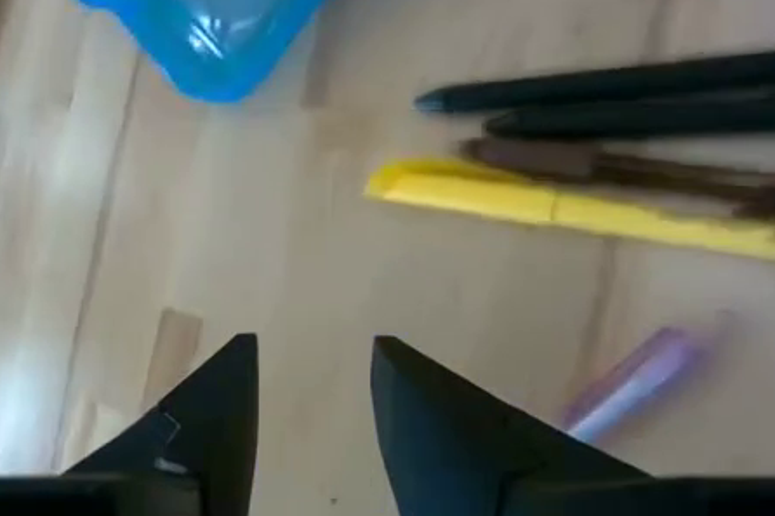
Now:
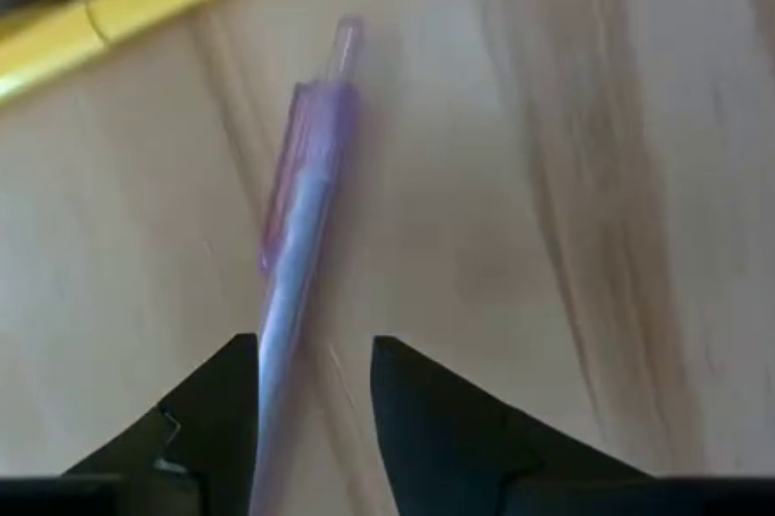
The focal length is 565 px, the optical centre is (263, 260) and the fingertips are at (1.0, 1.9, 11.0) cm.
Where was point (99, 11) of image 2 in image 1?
[560, 204]
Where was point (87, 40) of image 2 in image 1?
[541, 215]
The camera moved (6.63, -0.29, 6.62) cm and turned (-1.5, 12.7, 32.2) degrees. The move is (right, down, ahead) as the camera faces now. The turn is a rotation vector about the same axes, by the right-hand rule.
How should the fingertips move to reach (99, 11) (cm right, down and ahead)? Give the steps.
Match in image 1: (560, 204)
Lens distortion: small
Corrected for the turn = (560, 204) rotated by (1.5, -12.7, -32.2) degrees = (350, 88)
Parallax in x = 350 - 99 = 251 px
Pixels from centre = 350 - 263 = 87 px
Depth = (focal length * move right - pixels from centre * move ahead) / parallax = (565 * 6.63 - 87 * 6.62) / 251 = (3745.95 - 575.94) / 251 = 3170.01 / 251 = 12.6 cm
Right of the camera = (x - centre x) * depth / focal length = (99 - 263) * 12.6 / 565 = -3.7 cm
Down from the camera = (y - centre y) * depth / focal length = (11 - 260) * 12.6 / 565 = -5.6 cm
Offset = (right, down, depth) - fingertips = (-3.7, -5.6, 12.6) - (1.0, 1.9, 11.0) = (-4.7, -7.5, 1.6) cm
Between the fingers? no
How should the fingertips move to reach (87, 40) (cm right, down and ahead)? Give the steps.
Match in image 1: (541, 215)
Lens distortion: small
Corrected for the turn = (541, 215) rotated by (1.5, -12.7, -32.2) degrees = (341, 105)
Parallax in x = 341 - 87 = 254 px
Pixels from centre = 341 - 263 = 78 px
Depth = (focal length * move right - pixels from centre * move ahead) / parallax = (565 * 6.63 - 78 * 6.62) / 254 = (3745.95 - 516.36) / 254 = 3229.59 / 254 = 12.7 cm
Right of the camera = (x - centre x) * depth / focal length = (87 - 263) * 12.7 / 565 = -4.0 cm
Down from the camera = (y - centre y) * depth / focal length = (40 - 260) * 12.7 / 565 = -4.9 cm
Offset = (right, down, depth) - fingertips = (-4.0, -4.9, 12.7) - (1.0, 1.9, 11.0) = (-5.0, -6.8, 1.7) cm
Between the fingers? no
